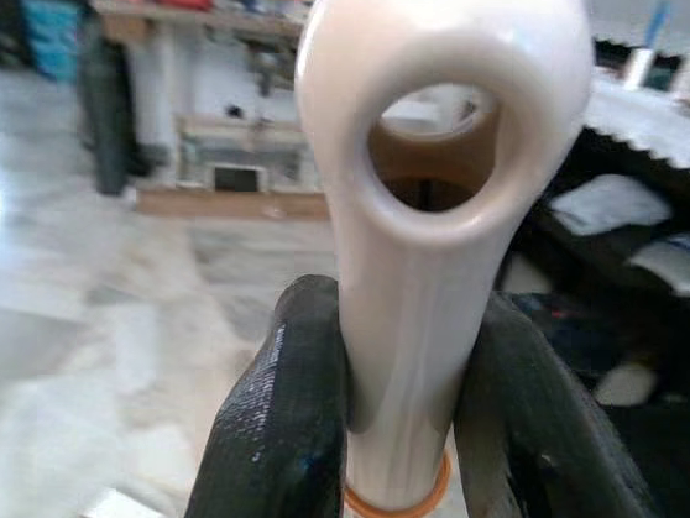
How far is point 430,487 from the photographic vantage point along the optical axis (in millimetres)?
107

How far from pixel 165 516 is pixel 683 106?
136.6 cm

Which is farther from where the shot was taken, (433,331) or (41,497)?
(41,497)

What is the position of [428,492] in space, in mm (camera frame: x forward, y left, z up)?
(108, -18, -51)

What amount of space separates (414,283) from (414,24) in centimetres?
3.4

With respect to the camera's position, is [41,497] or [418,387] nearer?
[418,387]

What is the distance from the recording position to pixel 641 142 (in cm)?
118.2

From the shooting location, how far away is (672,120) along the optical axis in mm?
1107

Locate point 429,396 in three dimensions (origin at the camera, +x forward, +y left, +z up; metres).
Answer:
(0.079, -0.013, -0.022)

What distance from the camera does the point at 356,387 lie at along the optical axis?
76 millimetres

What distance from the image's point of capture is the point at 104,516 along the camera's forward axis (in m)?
0.90

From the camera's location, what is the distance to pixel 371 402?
0.08 meters

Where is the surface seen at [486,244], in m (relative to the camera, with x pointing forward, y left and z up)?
(0.064, -0.018, 0.002)

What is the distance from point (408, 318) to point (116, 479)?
111.0 centimetres

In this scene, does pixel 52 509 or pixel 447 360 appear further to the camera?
pixel 52 509

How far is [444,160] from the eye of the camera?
0.214ft

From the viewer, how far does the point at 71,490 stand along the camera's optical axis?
37.86 inches

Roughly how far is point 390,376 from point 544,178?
3.5 centimetres

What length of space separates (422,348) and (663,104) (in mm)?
1349

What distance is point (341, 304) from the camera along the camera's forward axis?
0.08 m

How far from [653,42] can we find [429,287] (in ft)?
5.24
